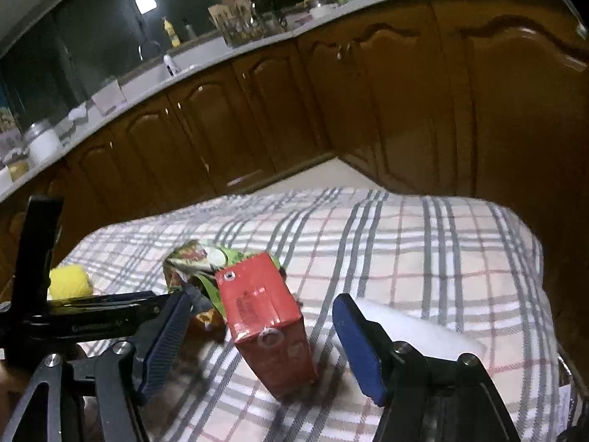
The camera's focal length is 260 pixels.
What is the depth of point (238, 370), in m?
0.174
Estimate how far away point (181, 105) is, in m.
1.151
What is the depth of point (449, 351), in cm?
8.3
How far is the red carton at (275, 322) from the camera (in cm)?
10.7
